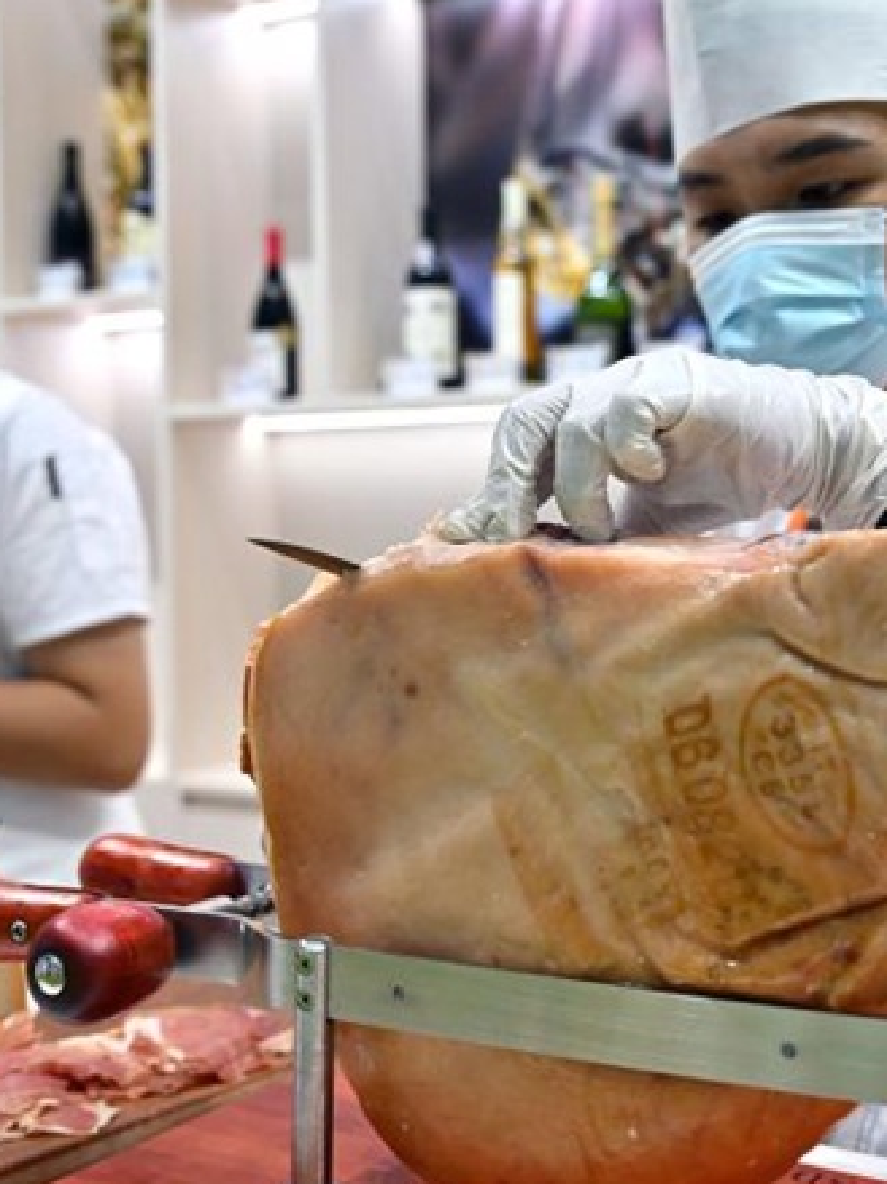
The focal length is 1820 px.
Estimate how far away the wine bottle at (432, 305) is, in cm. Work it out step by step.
Edges: (429, 221), (437, 388)
True size ≈ 34.3 cm
Size in the image = √((437 - 429)² + (388 - 221)²) = 167 px
Depth = focal length · true size / size in the image = 1820 · 34.3 / 167 = 373.8 cm
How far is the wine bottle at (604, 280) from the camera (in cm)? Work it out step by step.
Edges: (599, 172), (606, 363)
True size ≈ 38.6 cm
Size in the image = √((606 - 599)² + (363 - 172)²) = 191 px
Depth = focal length · true size / size in the image = 1820 · 38.6 / 191 = 367.8 cm
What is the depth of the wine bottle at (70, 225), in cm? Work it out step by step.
Edges: (70, 139), (70, 290)
True size ≈ 36.7 cm
Size in the image = 290 - 139 = 151 px
Depth = focal length · true size / size in the image = 1820 · 36.7 / 151 = 442.3 cm
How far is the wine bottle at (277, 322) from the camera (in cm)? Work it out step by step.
Edges: (274, 225), (274, 399)
True size ≈ 39.2 cm
Size in the image = 399 - 225 = 174 px
Depth = focal length · true size / size in the image = 1820 · 39.2 / 174 = 410.0 cm
